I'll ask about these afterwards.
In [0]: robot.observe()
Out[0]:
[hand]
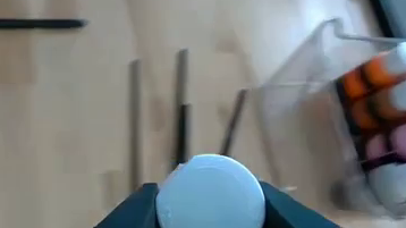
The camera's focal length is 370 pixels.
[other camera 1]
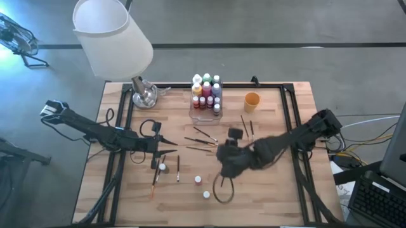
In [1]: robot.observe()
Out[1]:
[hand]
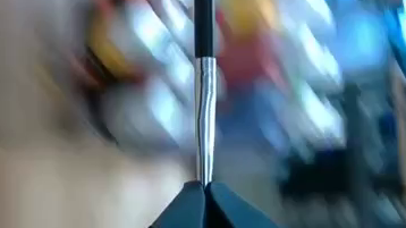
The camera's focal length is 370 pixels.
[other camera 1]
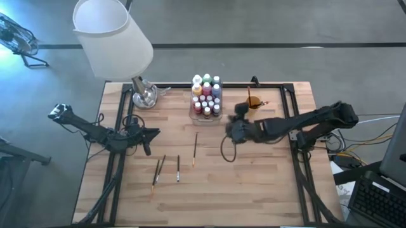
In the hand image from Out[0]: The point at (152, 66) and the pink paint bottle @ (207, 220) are 28.0 centimeters apart.
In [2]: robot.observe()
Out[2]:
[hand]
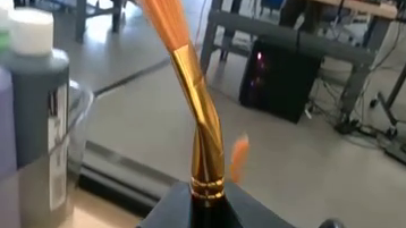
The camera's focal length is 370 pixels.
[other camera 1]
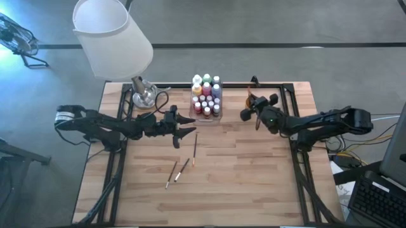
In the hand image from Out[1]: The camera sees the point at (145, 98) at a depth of 23.5 centimeters.
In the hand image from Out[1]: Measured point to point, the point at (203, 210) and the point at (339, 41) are 345.7 centimeters apart.
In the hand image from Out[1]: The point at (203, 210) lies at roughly 8.5 centimeters from the camera.
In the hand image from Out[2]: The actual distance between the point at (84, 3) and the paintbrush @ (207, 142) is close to 335.9 centimeters.
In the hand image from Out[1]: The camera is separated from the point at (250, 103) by 27.8 centimeters.
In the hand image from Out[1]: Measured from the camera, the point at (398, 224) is 262.7 centimeters away.
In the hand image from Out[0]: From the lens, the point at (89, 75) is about 32.0 centimeters away.
